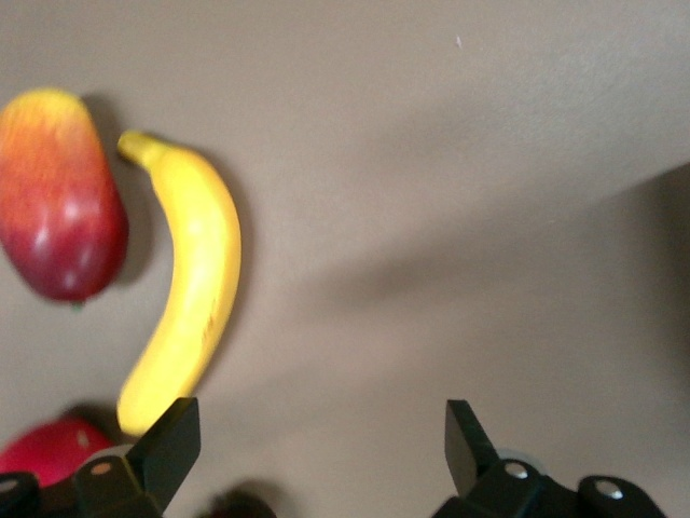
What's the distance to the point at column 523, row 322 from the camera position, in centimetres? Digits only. 27.2
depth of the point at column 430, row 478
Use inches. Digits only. 11.4
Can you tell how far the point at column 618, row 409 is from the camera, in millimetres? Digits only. 278
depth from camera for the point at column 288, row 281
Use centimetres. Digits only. 27.4
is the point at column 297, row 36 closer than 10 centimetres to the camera No.
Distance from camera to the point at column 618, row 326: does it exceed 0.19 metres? Yes.
